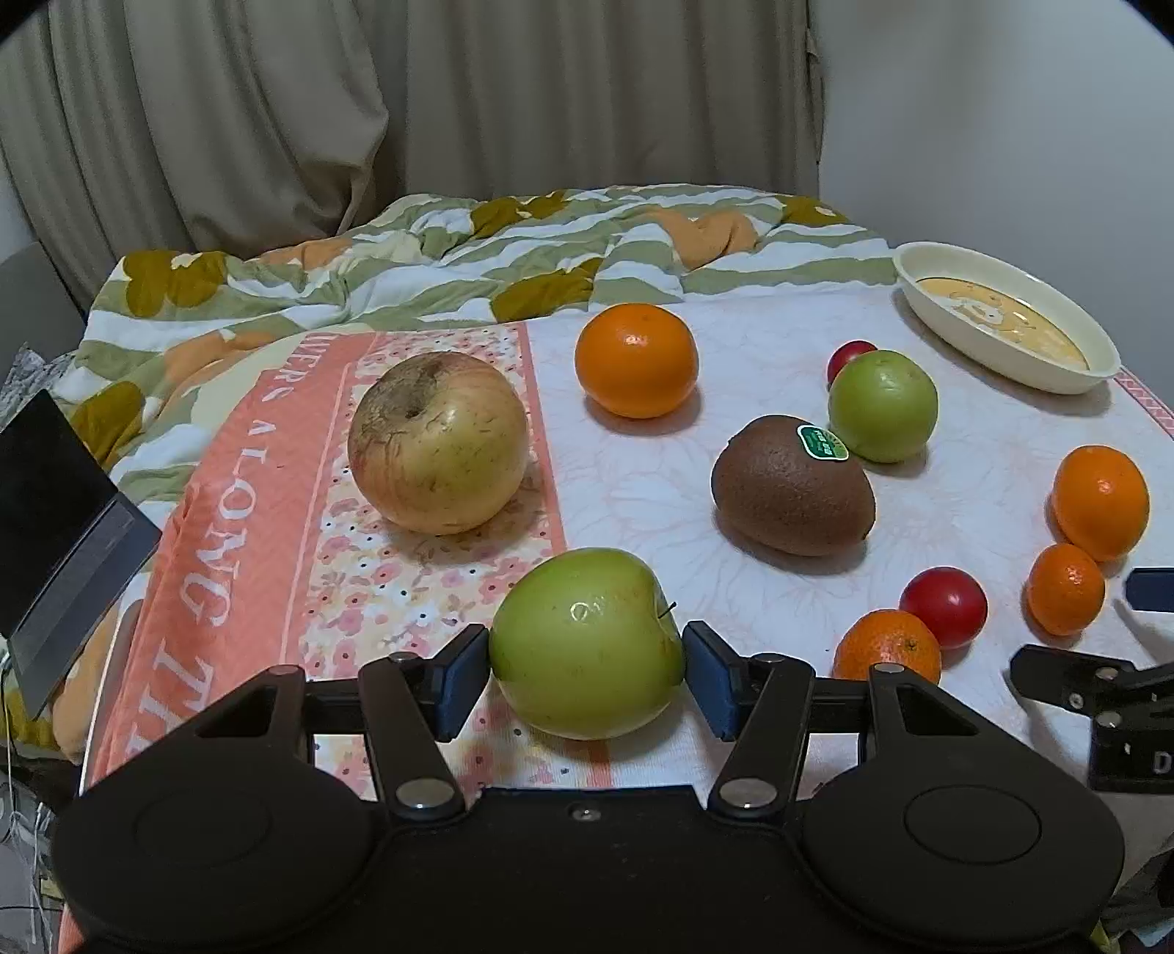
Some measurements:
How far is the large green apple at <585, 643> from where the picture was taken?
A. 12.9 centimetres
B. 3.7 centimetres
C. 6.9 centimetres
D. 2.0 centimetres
A. 12.9 centimetres
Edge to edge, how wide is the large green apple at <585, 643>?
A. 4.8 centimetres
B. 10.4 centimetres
A. 4.8 centimetres
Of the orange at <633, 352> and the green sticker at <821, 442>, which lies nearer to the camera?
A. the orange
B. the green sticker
B. the green sticker
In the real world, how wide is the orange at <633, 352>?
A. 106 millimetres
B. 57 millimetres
B. 57 millimetres
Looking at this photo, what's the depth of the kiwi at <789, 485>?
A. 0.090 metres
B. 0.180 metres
B. 0.180 metres
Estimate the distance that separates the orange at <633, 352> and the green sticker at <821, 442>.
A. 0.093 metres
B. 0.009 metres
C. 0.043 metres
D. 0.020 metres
A. 0.093 metres
